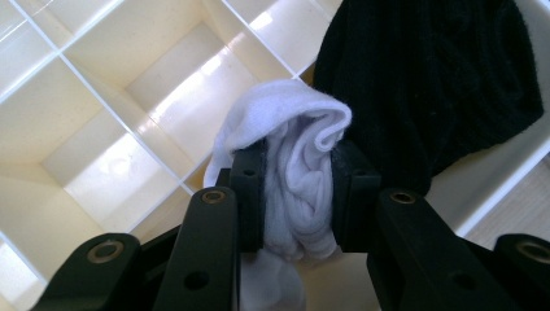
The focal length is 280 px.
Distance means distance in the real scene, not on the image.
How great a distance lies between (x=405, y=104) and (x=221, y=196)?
57 mm

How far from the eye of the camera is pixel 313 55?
15.2cm

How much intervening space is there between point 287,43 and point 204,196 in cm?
10.9

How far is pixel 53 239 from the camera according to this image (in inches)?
4.45

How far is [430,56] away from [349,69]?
0.02 meters

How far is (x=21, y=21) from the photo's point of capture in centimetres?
14.2

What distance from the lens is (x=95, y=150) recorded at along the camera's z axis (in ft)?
0.47

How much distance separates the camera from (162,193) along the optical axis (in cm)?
14.5

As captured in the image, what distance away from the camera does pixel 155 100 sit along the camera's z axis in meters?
0.15

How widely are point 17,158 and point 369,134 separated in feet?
0.50

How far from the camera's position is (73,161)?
14.3 centimetres

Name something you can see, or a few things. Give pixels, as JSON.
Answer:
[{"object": "bunched white sock", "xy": [305, 156]}]

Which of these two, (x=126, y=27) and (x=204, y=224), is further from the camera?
(x=126, y=27)

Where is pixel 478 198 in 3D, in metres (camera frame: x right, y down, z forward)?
(0.058, 0.012, 0.080)

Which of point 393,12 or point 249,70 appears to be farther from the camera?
point 249,70

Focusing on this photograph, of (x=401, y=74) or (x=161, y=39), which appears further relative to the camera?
(x=161, y=39)

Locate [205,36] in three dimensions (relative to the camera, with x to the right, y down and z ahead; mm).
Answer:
(-37, -63, 149)

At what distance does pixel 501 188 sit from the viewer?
78 mm
